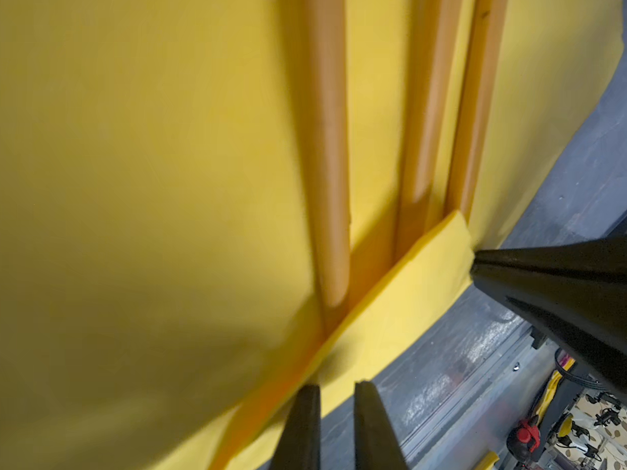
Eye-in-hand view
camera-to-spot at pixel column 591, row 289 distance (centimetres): 10.7
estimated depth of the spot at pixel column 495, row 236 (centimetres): 14.7
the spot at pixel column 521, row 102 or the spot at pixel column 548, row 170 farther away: spot at pixel column 548, row 170
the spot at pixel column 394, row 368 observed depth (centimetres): 15.5
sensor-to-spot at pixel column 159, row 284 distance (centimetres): 6.5
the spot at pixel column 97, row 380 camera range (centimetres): 6.8
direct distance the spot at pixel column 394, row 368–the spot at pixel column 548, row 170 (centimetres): 10.9
